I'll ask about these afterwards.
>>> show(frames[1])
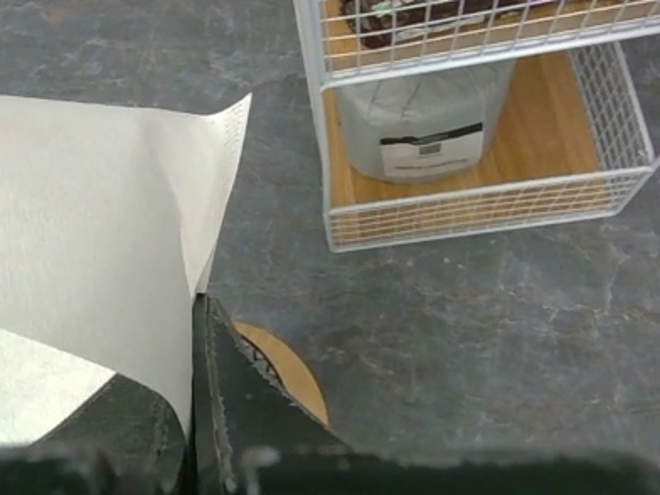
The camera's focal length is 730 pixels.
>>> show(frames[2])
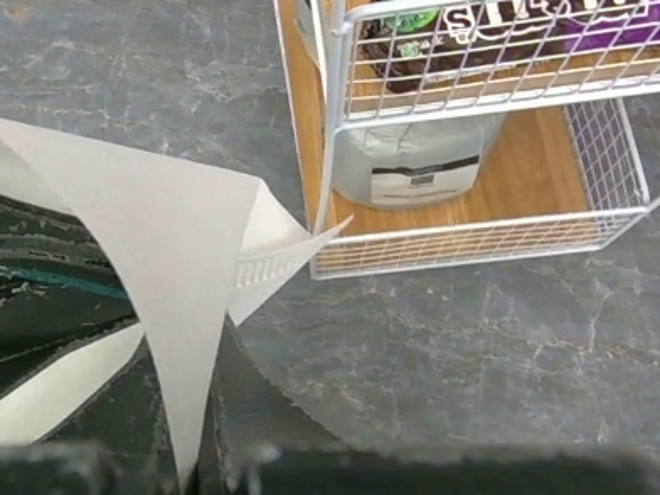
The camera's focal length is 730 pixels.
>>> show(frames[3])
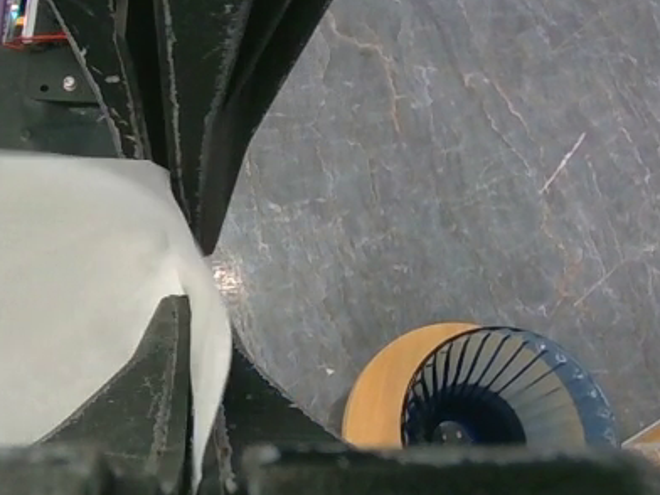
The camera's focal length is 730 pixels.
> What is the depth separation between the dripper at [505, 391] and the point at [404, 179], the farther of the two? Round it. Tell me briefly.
The point at [404, 179] is farther by 20 cm.
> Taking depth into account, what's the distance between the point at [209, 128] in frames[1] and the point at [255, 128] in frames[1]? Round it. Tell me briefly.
43 cm or so.
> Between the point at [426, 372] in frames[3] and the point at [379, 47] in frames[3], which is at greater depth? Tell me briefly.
That would be the point at [379, 47] in frames[3].
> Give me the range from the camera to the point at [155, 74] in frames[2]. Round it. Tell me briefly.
Roughly 57 cm.
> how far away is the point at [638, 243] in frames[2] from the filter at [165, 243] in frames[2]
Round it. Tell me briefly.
Approximately 48 cm.
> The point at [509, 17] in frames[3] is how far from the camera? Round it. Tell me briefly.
Maybe 64 cm.
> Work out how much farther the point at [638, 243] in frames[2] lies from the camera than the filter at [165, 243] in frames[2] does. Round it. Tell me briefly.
The gap is 42 cm.
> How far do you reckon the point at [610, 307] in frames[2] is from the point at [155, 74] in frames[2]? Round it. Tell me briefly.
Around 38 cm, point to point.
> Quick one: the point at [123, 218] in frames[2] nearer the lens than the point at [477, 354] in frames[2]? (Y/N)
Y.
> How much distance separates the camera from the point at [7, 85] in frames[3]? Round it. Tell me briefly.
Its depth is about 53 cm.
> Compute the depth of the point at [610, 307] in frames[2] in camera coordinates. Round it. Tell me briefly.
Estimated at 53 cm.
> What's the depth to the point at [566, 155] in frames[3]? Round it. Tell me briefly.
It's about 61 cm away.
